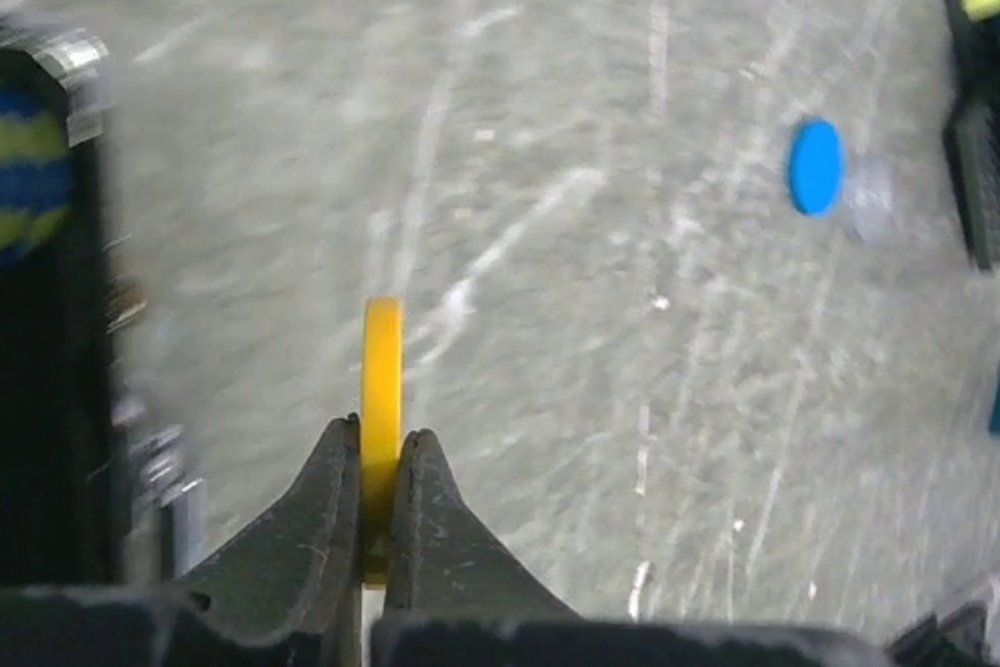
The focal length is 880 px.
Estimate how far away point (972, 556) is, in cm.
69.7
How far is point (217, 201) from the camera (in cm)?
25.1
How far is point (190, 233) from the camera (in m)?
0.247
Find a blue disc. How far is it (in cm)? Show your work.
Pixel: (817, 168)
Endpoints: (816, 116), (816, 215)
Span in pixels = 215 − 116 = 99 px
Physical span ≈ 5.1 cm
Depth = focal length × physical span ÷ span in pixels = 880 × 5.1 ÷ 99 = 45.3 cm
